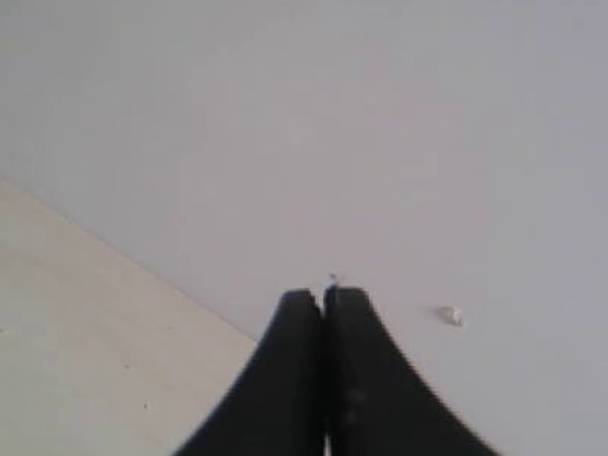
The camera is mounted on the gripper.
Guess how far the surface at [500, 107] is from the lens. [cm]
63.0

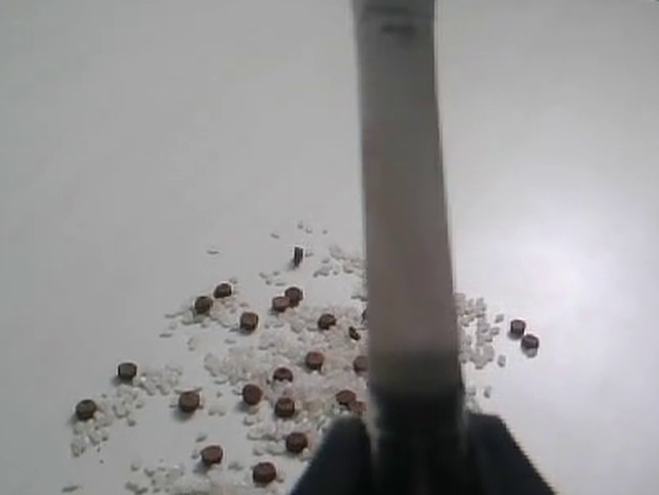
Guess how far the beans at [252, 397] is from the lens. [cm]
31.1

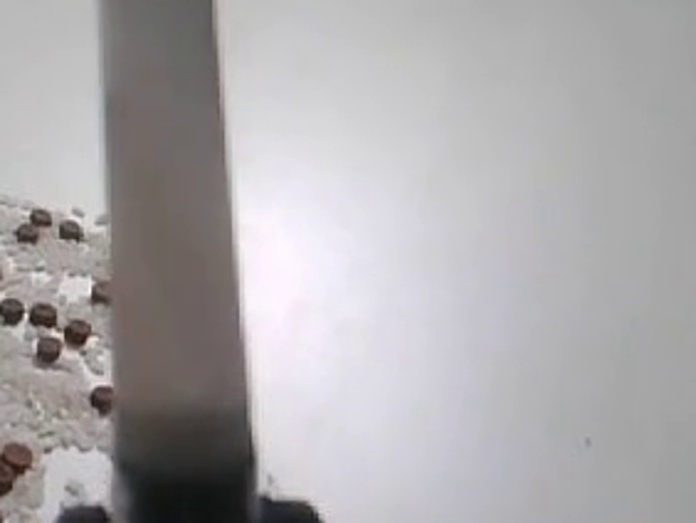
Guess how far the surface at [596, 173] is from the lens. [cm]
54.7

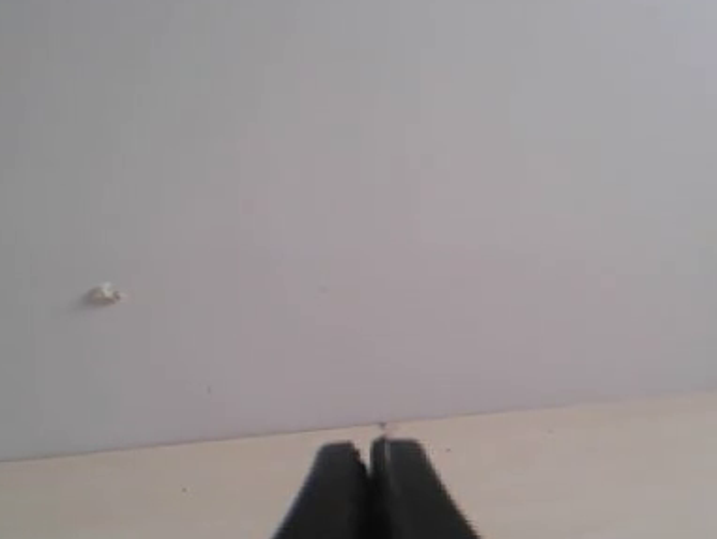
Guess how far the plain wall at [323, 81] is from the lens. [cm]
68.2

